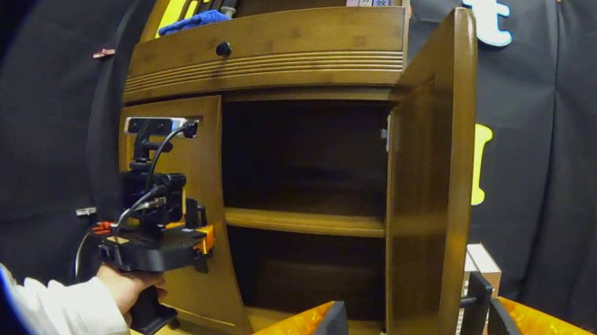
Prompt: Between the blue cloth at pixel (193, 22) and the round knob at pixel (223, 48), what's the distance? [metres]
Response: Approx. 0.193 metres.

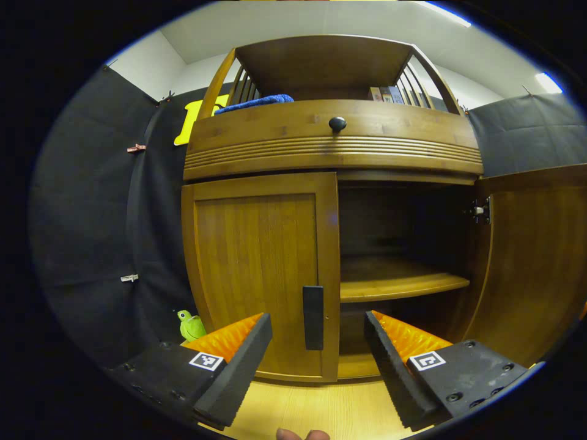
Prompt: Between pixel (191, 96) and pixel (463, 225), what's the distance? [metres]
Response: Approx. 1.378 metres.

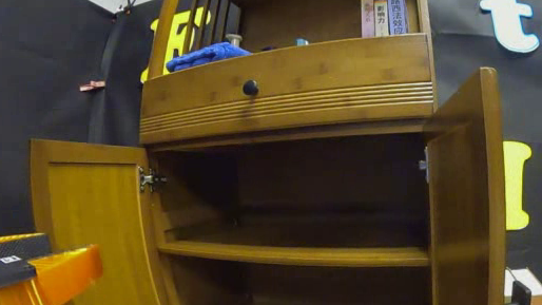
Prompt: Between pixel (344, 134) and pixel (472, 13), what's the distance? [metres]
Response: Approx. 0.812 metres.

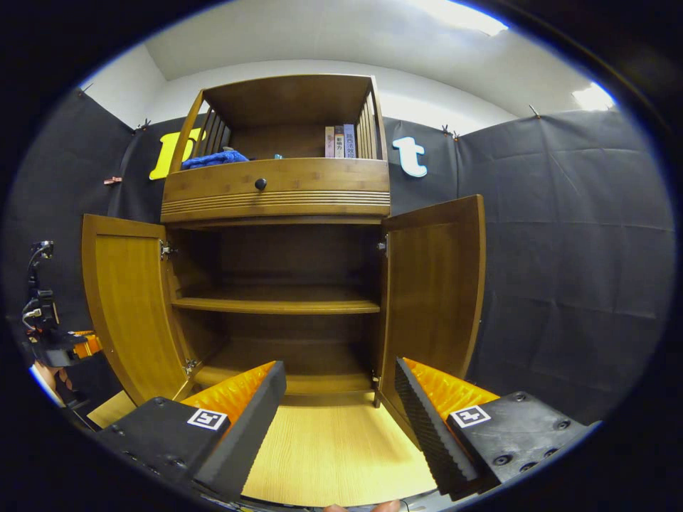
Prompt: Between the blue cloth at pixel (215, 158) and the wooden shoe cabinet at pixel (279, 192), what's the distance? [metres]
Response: Approx. 0.239 metres.

